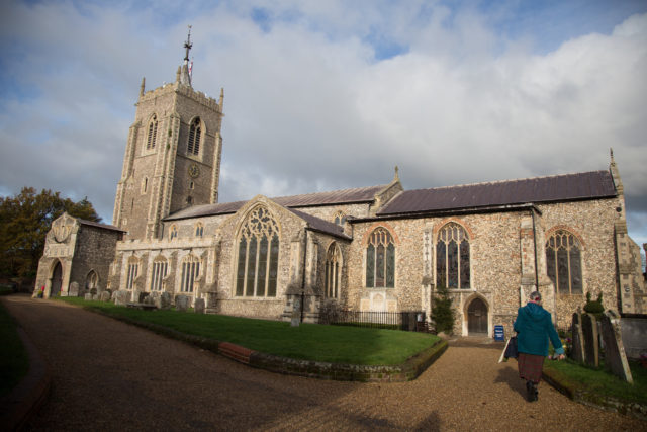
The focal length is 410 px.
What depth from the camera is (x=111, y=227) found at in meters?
38.2

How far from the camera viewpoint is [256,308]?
74.4 ft

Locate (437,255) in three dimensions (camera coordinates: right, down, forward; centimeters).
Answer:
(628, 218, 2272)

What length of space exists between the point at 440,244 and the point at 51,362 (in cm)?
1896

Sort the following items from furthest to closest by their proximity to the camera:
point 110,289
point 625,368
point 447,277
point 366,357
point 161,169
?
point 161,169, point 110,289, point 447,277, point 366,357, point 625,368

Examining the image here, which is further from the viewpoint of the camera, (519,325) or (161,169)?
(161,169)

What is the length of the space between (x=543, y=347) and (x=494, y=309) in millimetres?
14146

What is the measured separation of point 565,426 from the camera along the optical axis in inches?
244

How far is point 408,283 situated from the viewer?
902 inches

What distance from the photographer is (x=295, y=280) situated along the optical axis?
2117 centimetres

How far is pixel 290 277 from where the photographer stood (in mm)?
21406

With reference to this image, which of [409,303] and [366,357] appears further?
[409,303]

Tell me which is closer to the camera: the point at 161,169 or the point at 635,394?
the point at 635,394

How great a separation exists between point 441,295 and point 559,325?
596cm

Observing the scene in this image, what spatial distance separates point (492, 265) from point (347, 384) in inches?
581

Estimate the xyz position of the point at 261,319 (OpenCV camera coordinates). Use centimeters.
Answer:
(-319, 529, 2111)

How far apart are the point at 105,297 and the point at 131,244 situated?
649 cm

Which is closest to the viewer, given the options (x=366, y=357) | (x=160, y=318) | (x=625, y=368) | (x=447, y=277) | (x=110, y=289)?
(x=625, y=368)

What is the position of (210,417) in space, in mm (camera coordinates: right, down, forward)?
(-1599, 2853, 5832)

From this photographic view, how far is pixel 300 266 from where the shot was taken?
21484 millimetres

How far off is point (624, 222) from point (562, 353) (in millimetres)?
17254

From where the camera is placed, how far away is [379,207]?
27312 millimetres

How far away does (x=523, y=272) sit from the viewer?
64.5 ft
